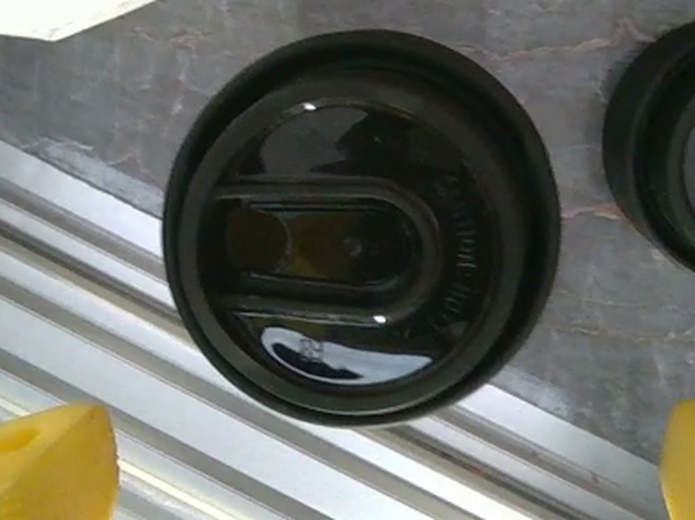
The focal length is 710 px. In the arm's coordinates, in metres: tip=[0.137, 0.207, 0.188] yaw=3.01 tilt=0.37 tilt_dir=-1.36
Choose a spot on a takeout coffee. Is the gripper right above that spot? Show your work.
Takeout coffee: at (361, 226)
Where the gripper would land: (422, 310)
Gap right in the image ≈ -0.014 m
Gap up in the image ≈ 0.017 m
Image right, in the arm's axes = (cos(yaw), sin(yaw)) = (cos(3.01), sin(3.01)) = (-0.991, 0.131)
Image up, in the arm's axes = (-sin(yaw), cos(yaw)) = (-0.131, -0.991)
Move = gap right × image right + gap up × image up = -0.014 × (-0.991, 0.131) + 0.017 × (-0.131, -0.991) = (0.012, -0.019) m
New position = tip + move = (0.137, 0.207) + (0.012, -0.019) = (0.149, 0.188) m
Distance to move = √(0.012² + (-0.019)²) = 0.022 m
Lined up (within 0.02 m)? 0.022 ≥ 0.02, so no
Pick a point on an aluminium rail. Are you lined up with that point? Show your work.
Aluminium rail: at (159, 375)
Where the gripper would land: (422, 310)
Gap right in the image ≈ -0.117 m
Gap up in the image ≈ -0.069 m
Image right, in the arm's axes = (cos(yaw), sin(yaw)) = (cos(3.01), sin(3.01)) = (-0.991, 0.131)
Image up, in the arm's axes = (-sin(yaw), cos(yaw)) = (-0.131, -0.991)
Move = gap right × image right + gap up × image up = -0.117 × (-0.991, 0.131) + (-0.069) × (-0.131, -0.991) = (0.125, 0.053) m
New position = tip + move = (0.137, 0.207) + (0.125, 0.053) = (0.262, 0.260) m
Distance to move = √(0.125² + 0.053²) = 0.136 m
Lined up (within 0.02 m)? 0.136 ≥ 0.02, so no
